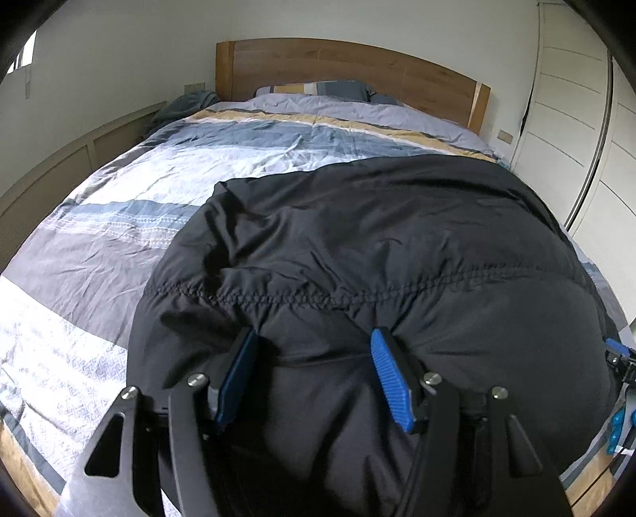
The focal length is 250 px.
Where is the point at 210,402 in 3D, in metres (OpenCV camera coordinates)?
(-0.034, 0.044, 0.065)

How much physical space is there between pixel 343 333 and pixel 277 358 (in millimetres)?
36

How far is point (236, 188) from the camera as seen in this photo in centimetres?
23.2

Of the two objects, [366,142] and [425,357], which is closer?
[425,357]

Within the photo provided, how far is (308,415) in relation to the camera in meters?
0.10

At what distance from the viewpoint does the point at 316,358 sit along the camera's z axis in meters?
0.12

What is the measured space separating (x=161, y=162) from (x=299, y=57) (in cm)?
128.3

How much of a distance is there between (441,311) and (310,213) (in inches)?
4.41

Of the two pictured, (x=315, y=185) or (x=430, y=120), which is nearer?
(x=315, y=185)

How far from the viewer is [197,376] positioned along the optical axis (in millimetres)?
73

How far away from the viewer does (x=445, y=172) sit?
193 millimetres

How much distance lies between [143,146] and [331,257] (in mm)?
839

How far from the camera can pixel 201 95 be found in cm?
108.1

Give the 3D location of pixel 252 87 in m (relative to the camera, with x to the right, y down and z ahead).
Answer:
(-0.415, -1.164, 1.242)

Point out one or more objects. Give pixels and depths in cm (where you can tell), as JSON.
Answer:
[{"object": "large black puffy jacket", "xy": [378, 247], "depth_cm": 15.1}, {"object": "wooden headboard", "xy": [357, 67], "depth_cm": 120.3}, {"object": "low wooden ledge", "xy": [59, 175]}, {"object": "bed", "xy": [119, 207], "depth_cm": 35.1}]

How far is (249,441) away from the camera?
87mm

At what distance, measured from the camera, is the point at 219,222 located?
18.0 centimetres

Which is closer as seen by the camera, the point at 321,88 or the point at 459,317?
the point at 459,317
